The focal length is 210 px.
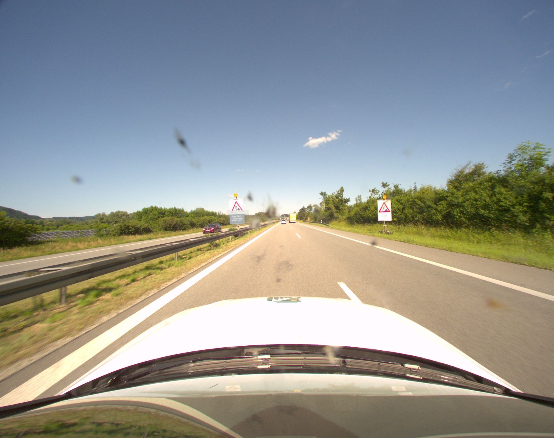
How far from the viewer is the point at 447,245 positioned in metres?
10.5

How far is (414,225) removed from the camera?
18712 mm

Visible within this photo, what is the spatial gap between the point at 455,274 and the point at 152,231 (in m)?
47.0

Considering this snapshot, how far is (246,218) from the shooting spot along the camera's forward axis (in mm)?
18959

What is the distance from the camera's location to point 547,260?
6575 millimetres

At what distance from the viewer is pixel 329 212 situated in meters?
55.3

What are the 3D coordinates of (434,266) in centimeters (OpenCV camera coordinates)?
(469, 145, 631)

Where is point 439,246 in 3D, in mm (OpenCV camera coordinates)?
(8122, 1441, 10627)

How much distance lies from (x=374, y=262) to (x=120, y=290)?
7.06 meters

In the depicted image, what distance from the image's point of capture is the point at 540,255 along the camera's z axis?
7910 millimetres

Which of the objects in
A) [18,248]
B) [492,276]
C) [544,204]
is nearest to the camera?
[492,276]

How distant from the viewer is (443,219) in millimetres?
15504

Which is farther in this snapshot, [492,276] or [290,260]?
[290,260]

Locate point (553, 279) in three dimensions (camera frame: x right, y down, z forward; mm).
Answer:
(6402, 1426, 4876)

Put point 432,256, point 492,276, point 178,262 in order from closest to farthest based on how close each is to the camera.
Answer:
point 492,276 < point 178,262 < point 432,256

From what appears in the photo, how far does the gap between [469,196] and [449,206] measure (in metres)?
2.16

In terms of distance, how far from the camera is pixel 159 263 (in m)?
7.37

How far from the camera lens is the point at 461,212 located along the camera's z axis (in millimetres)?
13956

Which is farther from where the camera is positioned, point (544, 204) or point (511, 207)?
point (511, 207)

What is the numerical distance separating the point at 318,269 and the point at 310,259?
5.35ft

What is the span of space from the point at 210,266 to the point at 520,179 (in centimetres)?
1682

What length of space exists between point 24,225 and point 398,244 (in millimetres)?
32861

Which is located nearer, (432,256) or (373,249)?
(432,256)
